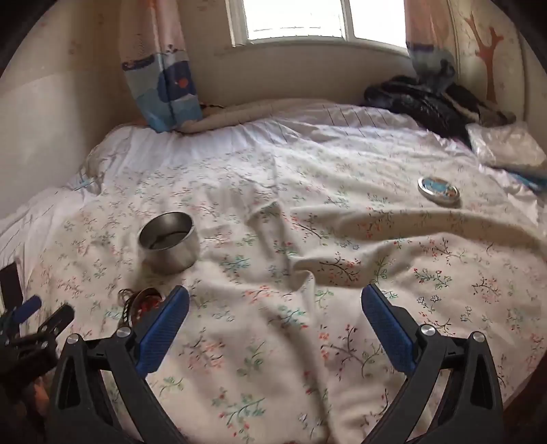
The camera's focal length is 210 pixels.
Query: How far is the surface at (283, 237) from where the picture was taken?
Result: Approximately 300 millimetres
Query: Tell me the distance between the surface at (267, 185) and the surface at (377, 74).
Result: Approximately 1175 millimetres
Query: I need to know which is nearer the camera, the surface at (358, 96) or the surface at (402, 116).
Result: The surface at (402, 116)
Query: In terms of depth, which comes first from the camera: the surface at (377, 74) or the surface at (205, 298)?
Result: The surface at (205, 298)
